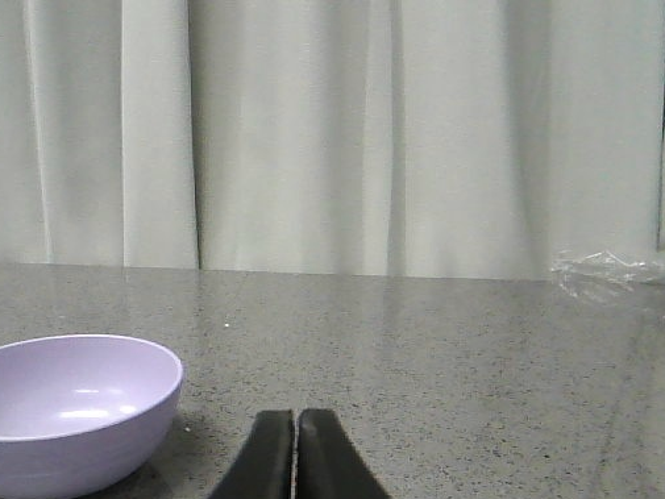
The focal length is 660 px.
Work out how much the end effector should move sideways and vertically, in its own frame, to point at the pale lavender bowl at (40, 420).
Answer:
Shift 152 millimeters to the left and 140 millimeters down.
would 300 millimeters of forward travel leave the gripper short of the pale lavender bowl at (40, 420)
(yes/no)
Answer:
No
